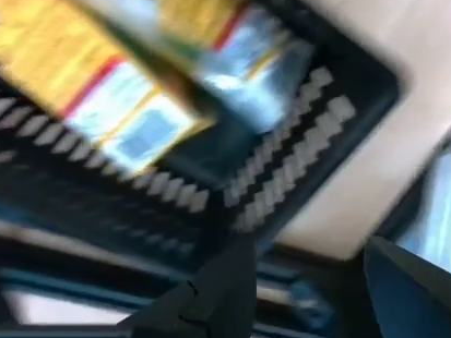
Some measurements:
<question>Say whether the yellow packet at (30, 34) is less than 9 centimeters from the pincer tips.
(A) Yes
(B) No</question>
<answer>B</answer>
